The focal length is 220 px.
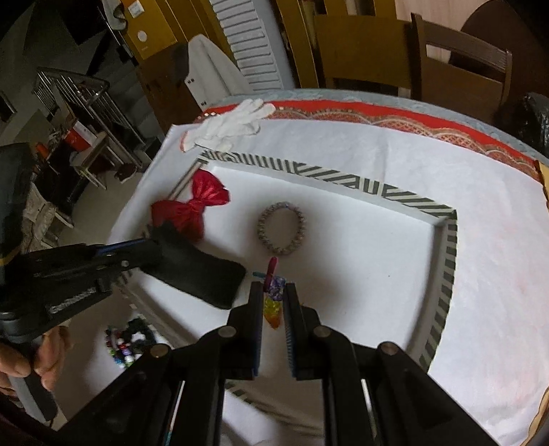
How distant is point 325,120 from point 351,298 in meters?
0.279

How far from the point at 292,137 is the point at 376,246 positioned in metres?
0.212

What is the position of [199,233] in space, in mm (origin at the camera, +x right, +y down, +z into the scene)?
(-92, 13, 258)

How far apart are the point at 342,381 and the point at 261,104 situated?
43.8cm

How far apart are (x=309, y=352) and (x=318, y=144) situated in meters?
0.289

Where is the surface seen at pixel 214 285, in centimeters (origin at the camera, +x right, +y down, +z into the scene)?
(-5.2, 5.4, 17.9)

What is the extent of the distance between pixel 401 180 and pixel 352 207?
0.081 meters

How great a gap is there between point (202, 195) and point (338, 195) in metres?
0.171

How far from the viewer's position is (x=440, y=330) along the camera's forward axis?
4.63 inches

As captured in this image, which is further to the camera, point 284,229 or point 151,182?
point 151,182

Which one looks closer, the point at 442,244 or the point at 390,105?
the point at 442,244

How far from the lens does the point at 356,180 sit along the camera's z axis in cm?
21.0

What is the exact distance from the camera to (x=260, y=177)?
11.32 inches

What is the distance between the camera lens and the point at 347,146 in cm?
28.7

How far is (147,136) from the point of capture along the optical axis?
6.306ft

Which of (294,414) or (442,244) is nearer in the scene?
(294,414)

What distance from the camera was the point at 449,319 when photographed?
145mm

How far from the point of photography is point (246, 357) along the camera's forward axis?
6.3 cm

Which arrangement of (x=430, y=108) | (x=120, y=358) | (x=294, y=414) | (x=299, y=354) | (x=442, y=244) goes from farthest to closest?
(x=430, y=108) > (x=120, y=358) > (x=442, y=244) > (x=294, y=414) > (x=299, y=354)

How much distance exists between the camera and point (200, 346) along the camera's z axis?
0.062m

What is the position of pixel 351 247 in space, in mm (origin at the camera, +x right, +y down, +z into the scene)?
(76, 24, 208)

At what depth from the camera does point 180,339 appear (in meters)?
0.193

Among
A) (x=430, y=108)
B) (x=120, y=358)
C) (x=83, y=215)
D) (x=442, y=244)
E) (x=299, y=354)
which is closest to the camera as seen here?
(x=299, y=354)
